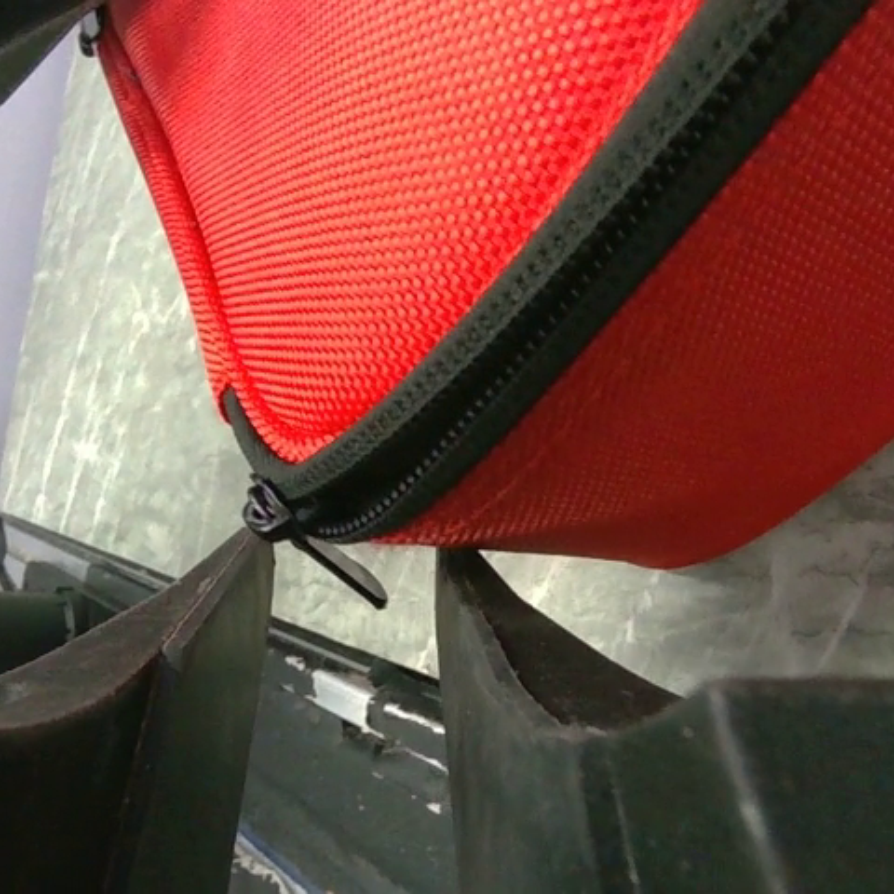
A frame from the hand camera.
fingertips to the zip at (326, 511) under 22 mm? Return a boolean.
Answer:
false
